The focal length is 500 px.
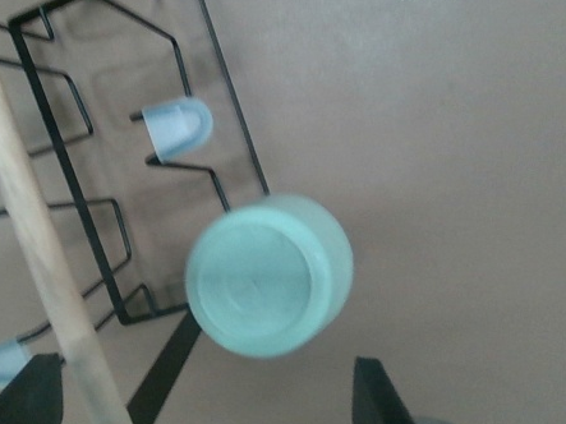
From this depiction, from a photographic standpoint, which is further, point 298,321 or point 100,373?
point 298,321

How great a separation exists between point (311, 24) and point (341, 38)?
0.022 metres

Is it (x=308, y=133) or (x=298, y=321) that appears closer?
(x=298, y=321)

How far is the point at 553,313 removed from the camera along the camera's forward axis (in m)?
0.344

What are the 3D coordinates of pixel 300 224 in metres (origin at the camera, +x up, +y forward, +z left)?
(-0.005, 0.203, -0.007)

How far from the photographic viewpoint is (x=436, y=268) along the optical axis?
0.342 m

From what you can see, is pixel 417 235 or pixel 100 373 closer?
pixel 100 373

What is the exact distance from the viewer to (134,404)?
20.1 cm

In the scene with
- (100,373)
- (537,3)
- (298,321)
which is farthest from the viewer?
(537,3)

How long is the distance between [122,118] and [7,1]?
11.4 cm

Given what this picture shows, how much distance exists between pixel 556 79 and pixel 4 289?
0.409 metres

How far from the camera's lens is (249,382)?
36.4cm

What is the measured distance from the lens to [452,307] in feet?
1.137

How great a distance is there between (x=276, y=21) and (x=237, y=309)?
0.197 meters

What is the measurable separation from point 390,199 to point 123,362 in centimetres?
22.7

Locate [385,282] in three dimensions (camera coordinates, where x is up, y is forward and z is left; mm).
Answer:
(-48, 346, -69)

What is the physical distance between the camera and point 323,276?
0.202 m

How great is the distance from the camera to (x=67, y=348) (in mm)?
167

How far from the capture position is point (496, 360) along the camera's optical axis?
0.352m

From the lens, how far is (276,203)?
0.788 feet

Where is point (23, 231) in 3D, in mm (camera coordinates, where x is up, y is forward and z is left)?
(-7, 160, 87)

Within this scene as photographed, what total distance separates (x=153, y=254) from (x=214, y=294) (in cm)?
15.1

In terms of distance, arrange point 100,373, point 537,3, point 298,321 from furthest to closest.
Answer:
point 537,3 > point 298,321 > point 100,373
